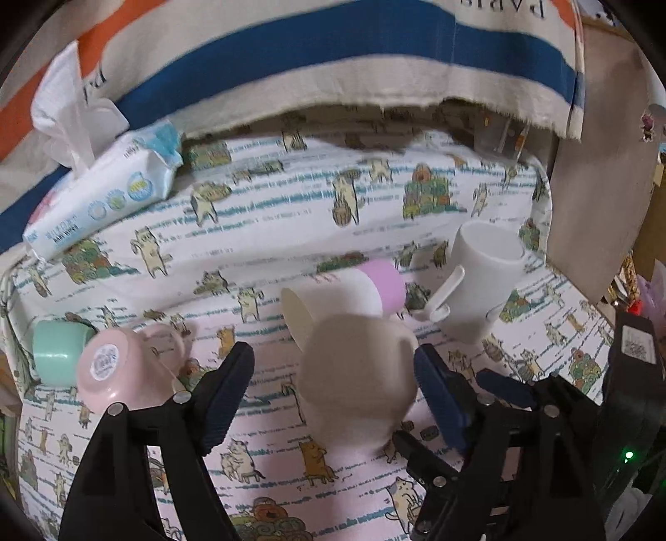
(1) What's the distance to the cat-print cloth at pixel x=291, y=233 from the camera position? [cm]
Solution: About 23.8 cm.
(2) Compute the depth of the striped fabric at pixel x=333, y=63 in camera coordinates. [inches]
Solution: About 6.8 in.
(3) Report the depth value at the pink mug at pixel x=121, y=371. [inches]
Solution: About 5.1 in.
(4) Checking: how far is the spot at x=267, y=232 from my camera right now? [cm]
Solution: About 22.9 cm.
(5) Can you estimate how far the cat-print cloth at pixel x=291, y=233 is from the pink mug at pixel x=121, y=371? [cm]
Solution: About 19.2 cm.
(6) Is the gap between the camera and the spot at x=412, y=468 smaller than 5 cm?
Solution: No.
